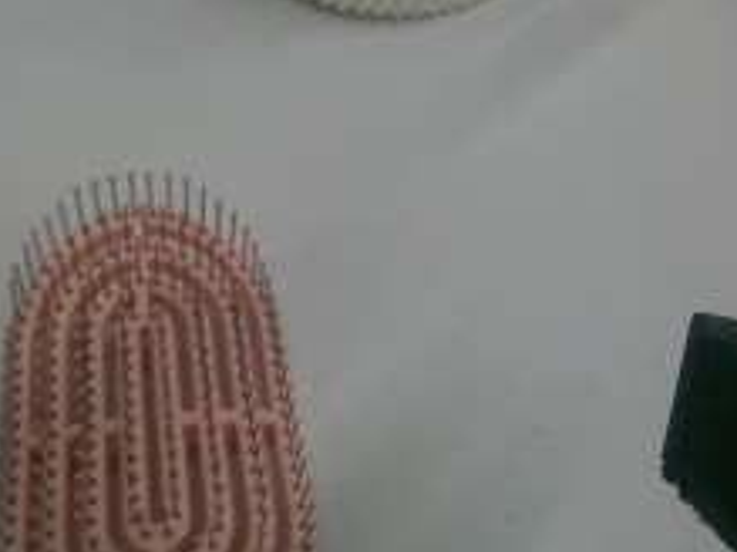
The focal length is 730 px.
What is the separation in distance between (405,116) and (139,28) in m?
0.106

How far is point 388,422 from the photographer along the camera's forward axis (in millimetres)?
199

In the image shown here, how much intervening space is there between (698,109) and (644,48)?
0.034m

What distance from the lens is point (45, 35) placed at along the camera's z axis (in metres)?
0.260

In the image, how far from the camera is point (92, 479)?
0.163 m

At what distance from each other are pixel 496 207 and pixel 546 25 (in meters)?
0.100

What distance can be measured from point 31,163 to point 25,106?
0.027 meters

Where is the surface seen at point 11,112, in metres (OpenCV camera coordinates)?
(-0.123, -0.057, 0.237)

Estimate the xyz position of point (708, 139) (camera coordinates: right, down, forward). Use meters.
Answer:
(0.119, -0.048, 0.282)

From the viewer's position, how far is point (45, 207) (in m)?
0.218

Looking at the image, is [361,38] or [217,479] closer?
[217,479]

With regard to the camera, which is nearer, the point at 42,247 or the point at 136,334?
the point at 136,334

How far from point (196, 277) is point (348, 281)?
48 millimetres

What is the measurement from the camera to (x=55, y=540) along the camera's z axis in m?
0.155

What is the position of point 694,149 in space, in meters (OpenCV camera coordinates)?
(0.112, -0.044, 0.278)

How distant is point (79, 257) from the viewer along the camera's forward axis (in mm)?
194

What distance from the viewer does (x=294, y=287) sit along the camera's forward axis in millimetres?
217

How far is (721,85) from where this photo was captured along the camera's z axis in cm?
30.0

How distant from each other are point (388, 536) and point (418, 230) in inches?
3.81

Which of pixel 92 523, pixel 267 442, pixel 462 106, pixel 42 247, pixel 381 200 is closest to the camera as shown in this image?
pixel 92 523

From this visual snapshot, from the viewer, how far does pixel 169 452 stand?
0.553 feet

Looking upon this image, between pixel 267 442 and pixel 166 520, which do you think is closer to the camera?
pixel 166 520

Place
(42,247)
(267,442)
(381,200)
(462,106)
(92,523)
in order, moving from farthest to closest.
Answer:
1. (462,106)
2. (381,200)
3. (42,247)
4. (267,442)
5. (92,523)
